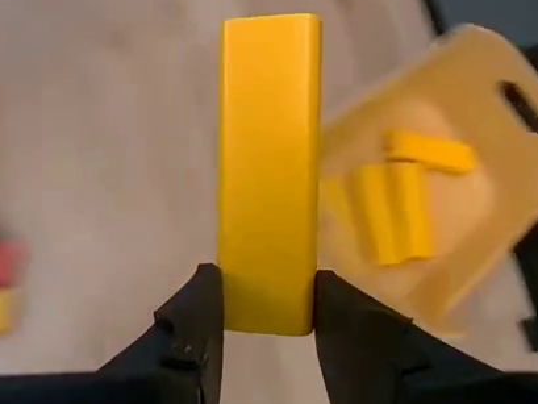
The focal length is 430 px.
So how long's the yellow block at (271, 44)?
[A] 32 cm
[B] 3 cm
[C] 15 cm
[D] 7 cm
-> D
